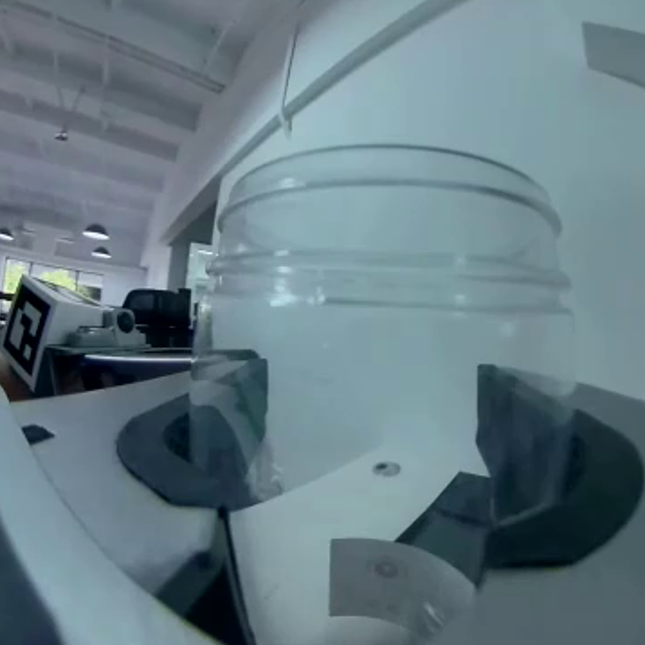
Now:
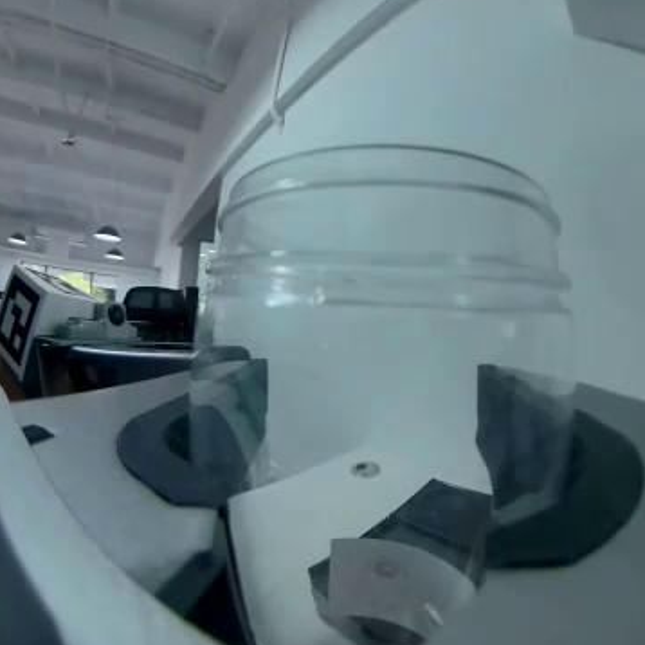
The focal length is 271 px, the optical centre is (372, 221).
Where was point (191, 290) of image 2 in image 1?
[184, 292]
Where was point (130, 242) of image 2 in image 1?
[118, 240]
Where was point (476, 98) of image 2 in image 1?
[493, 118]
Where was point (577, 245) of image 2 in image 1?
[585, 257]
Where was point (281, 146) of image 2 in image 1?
[286, 148]
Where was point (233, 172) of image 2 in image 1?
[234, 172]
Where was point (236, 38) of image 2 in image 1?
[239, 39]
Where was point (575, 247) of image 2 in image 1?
[583, 259]
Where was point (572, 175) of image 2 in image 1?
[581, 195]
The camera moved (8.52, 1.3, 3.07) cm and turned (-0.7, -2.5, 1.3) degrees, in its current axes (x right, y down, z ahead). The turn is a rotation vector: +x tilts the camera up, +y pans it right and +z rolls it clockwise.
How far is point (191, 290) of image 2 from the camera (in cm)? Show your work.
Same point in image 1: (184, 292)
Lens distortion: too large to triangulate
Estimated depth ≈ 263.0 cm
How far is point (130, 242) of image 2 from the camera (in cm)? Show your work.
Same point in image 1: (118, 240)
Lens distortion: too large to triangulate
Estimated depth ≈ 623.6 cm
